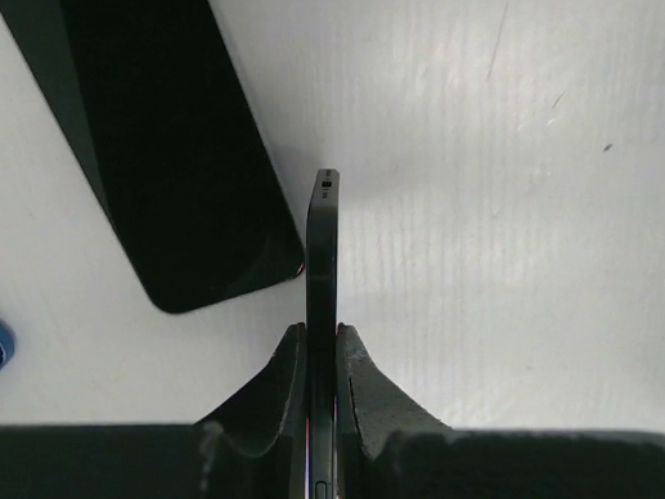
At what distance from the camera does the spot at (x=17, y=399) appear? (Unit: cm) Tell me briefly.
Relative to the camera, the spot at (x=17, y=399) sits at a depth of 24 cm.
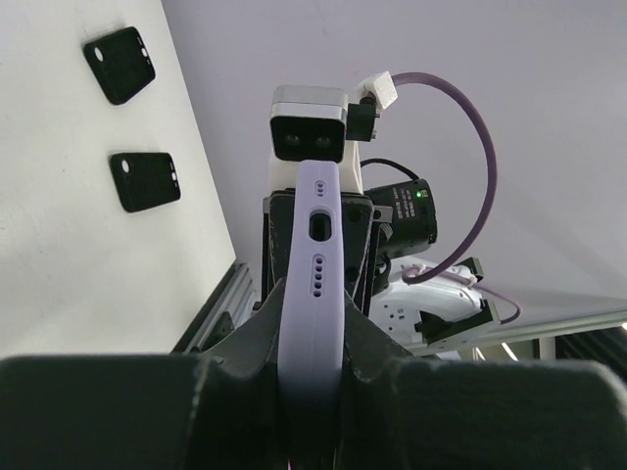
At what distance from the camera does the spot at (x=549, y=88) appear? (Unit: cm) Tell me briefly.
Relative to the camera, the spot at (x=549, y=88) sits at a depth of 73 cm.
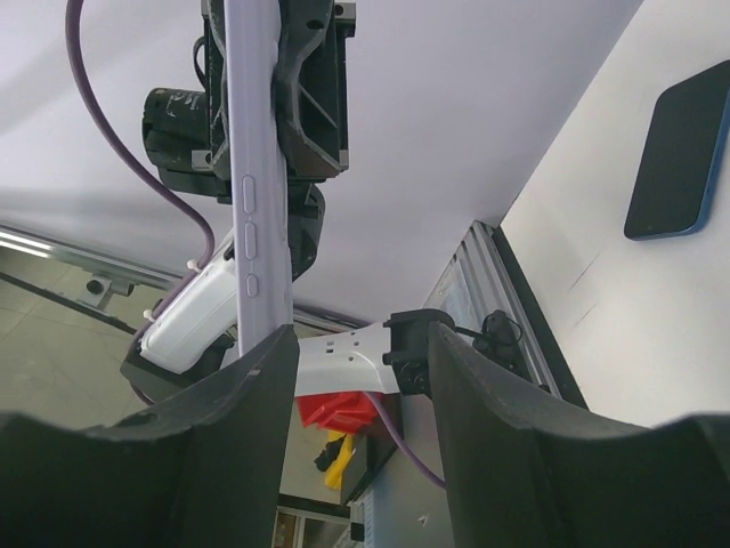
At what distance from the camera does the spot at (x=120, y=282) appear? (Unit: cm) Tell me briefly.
Relative to the camera, the spot at (x=120, y=282) sits at a depth of 79 cm.
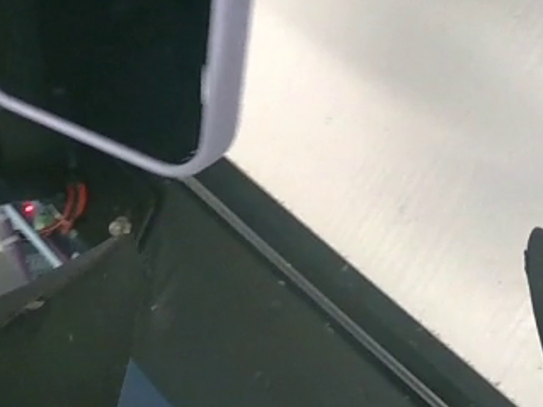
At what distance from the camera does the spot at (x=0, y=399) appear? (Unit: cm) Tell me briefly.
Relative to the camera, the spot at (x=0, y=399) sits at a depth of 9 cm.
